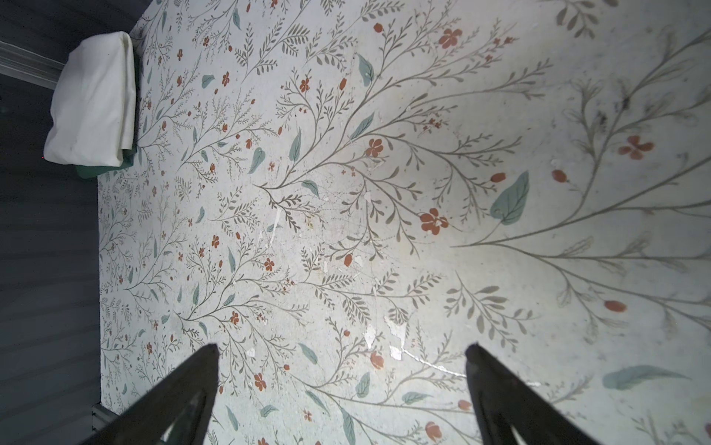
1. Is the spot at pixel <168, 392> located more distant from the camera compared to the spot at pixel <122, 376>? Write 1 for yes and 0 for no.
0
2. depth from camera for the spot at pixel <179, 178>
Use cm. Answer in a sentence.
I'd estimate 38.6 cm.
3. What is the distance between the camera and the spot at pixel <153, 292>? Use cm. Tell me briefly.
Looks like 42.1 cm.
